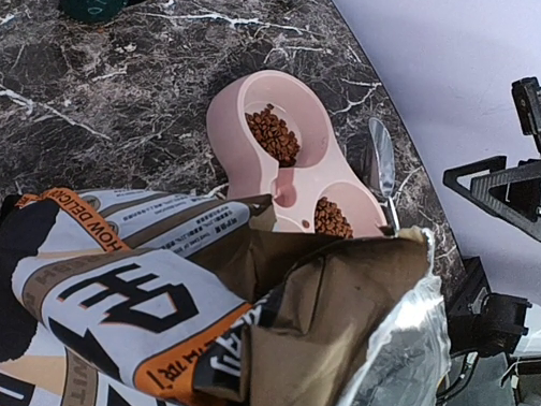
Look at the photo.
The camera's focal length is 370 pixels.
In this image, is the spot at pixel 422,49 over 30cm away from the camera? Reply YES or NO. YES.
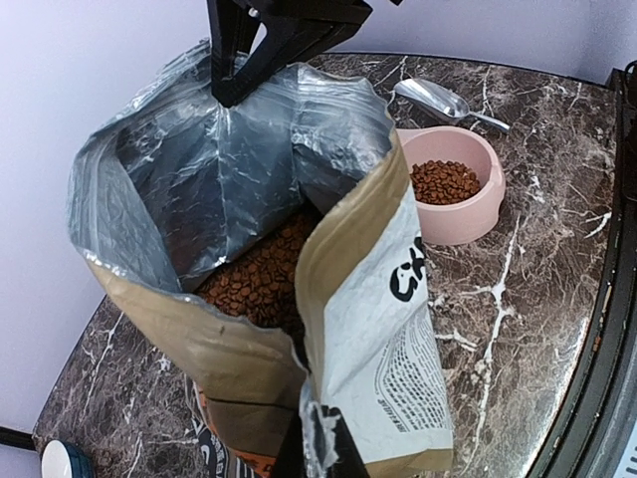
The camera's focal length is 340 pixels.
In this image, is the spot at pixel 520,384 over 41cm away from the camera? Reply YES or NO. NO.
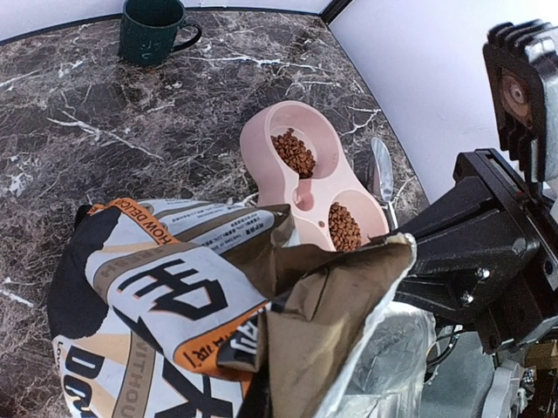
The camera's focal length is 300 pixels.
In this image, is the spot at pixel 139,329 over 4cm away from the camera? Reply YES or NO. YES.
